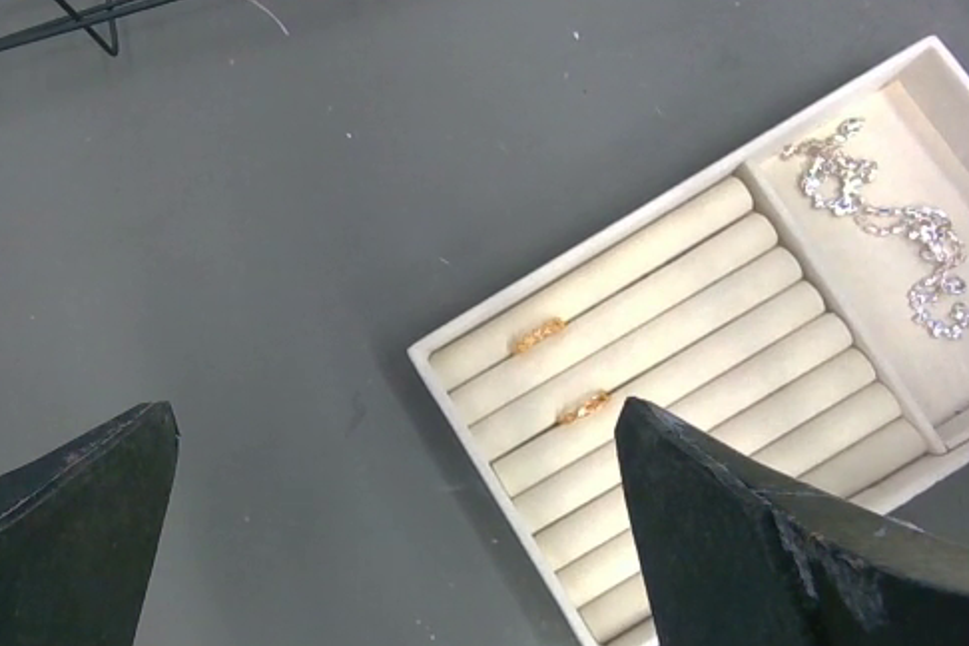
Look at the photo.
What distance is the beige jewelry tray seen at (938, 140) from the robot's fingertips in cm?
27.9
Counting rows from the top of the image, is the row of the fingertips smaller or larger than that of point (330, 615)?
smaller
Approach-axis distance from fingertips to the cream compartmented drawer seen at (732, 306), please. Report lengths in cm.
11.3
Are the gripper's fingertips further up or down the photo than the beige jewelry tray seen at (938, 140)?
down
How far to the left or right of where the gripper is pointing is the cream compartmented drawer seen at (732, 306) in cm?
12.8 to the right
